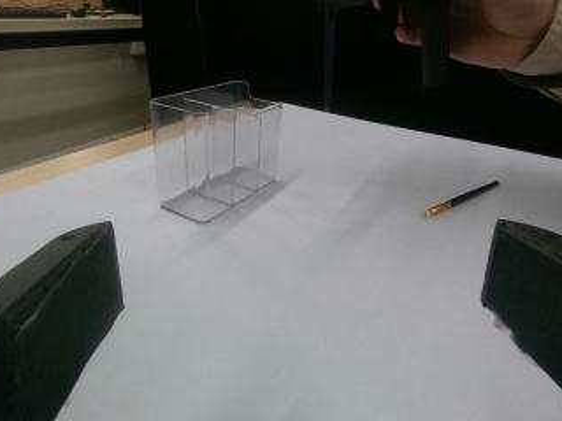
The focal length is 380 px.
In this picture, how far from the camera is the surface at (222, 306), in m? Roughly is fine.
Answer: 0.25 meters.
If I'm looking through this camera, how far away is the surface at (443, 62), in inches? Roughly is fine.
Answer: 14 inches.
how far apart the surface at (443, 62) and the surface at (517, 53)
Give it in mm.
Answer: 59 millimeters.
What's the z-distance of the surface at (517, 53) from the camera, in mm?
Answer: 336 millimeters.
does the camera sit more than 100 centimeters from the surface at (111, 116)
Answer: Yes.
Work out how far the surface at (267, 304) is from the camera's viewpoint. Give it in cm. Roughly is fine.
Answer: 26 centimeters.
